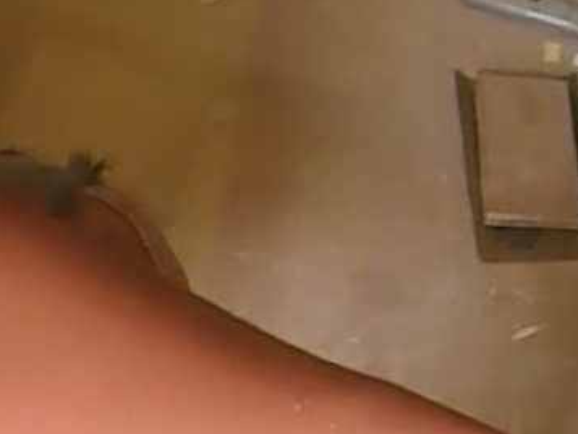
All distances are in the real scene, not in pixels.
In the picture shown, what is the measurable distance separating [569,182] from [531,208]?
0.114 feet

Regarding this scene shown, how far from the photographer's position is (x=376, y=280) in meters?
0.729

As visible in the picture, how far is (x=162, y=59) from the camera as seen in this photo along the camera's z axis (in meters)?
0.799

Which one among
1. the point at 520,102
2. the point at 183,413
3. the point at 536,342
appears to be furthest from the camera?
the point at 520,102

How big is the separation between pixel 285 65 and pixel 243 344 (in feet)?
1.685

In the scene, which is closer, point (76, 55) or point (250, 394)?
point (250, 394)

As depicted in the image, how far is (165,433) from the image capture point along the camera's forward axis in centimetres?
29.7

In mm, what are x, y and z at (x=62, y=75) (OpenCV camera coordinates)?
(-187, -117, 805)

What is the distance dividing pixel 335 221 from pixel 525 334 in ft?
0.580

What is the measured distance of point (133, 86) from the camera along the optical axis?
0.801 meters

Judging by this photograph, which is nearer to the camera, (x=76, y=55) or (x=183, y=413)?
(x=183, y=413)

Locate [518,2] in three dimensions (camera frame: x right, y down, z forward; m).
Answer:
(0.200, -0.186, 0.812)

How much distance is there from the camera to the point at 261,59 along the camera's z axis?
0.809 m

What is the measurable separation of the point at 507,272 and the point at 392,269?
9.0 centimetres

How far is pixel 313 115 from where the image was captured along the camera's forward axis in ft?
2.619

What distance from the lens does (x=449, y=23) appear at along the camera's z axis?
0.812 metres

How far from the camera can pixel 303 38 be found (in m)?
0.832

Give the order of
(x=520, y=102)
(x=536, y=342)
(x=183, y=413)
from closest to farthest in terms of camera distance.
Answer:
(x=183, y=413)
(x=536, y=342)
(x=520, y=102)

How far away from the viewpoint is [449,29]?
0.805 meters

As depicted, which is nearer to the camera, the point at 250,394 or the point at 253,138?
the point at 250,394

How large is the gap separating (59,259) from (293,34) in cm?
56.8

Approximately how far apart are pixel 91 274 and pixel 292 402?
0.078 m

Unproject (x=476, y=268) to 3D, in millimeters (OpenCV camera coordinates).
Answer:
(145, 39, 711)
